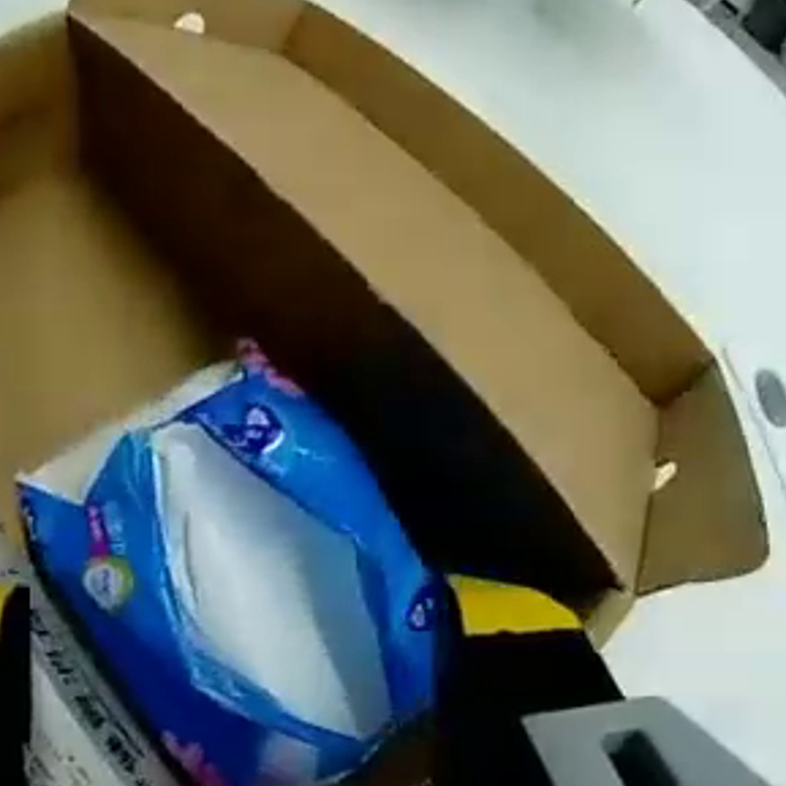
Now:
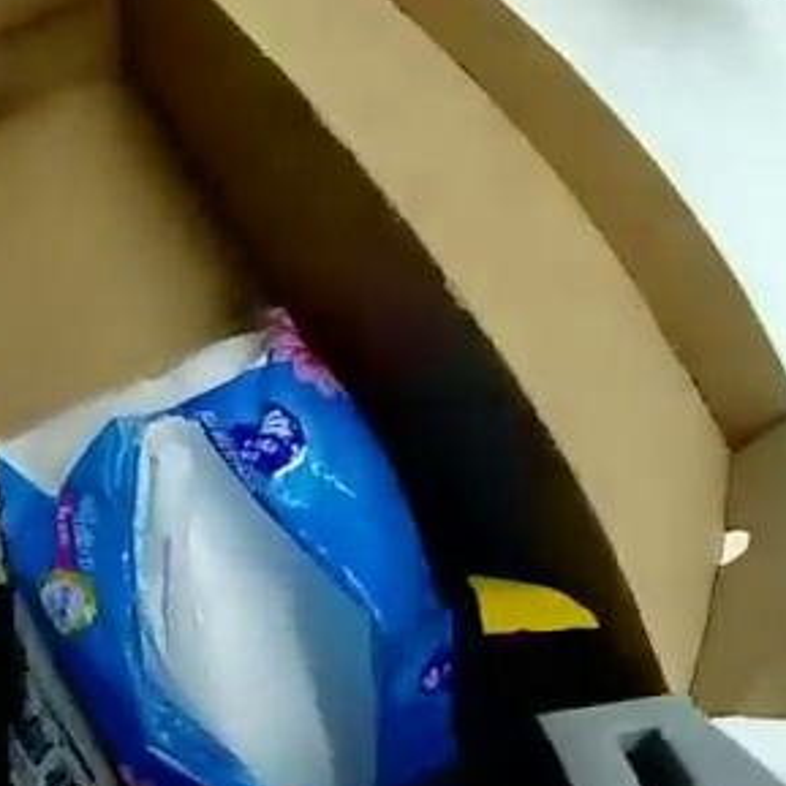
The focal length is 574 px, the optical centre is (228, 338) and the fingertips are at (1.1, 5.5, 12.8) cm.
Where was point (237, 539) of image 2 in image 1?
[240, 507]
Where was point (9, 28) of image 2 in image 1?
out of view
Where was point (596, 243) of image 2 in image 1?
[517, 263]
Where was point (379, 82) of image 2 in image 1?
[310, 152]
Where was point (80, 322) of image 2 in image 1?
[76, 369]
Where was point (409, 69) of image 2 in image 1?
[335, 135]
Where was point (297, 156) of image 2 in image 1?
[253, 215]
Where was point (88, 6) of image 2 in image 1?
[57, 102]
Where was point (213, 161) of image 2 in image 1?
[177, 226]
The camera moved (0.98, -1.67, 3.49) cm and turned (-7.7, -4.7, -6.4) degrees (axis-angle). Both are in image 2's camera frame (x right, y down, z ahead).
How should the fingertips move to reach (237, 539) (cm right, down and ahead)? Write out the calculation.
In image 1: (240, 507)
Lens distortion: small
With the camera's turn undone = (240, 507) rotated by (7.7, 4.7, 6.4) degrees = (272, 429)
Disparity in y = 429 - 539 = -110 px
Pixels from centre = 429 - 338 = 91 px
Depth = (focal length * move down - pixels from centre * move ahead) / disparity = (574 * (-1.67) - 91 * 3.49) / (-110) = (-958.58 - 317.59) / (-110) = -1276.17 / (-110) = 11.6 cm
Right of the camera = (x - centre x) * depth / focal length = (237 - 228) * 11.6 / 574 = 0.2 cm
Down from the camera = (y - centre y) * depth / focal length = (539 - 338) * 11.6 / 574 = 4.1 cm
Offset = (right, down, depth) - fingertips = (0.2, 4.1, 11.6) - (1.1, 5.5, 12.8) = (-0.9, -1.4, -1.2) cm
Would the fingertips close on that exact spot? maybe
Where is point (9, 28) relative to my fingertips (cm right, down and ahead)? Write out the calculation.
In image 1: out of view, so can't triangulate
Depth by eye: about 18.7 cm
Right of the camera: about -8.5 cm
Down from the camera: about -12.0 cm
Offset = (right, down, depth) - fingertips = (-8.5, -12.0, 18.7) - (1.1, 5.5, 12.8) = (-9.6, -17.5, 5.9) cm
Would the fingertips close on that exact spot? no
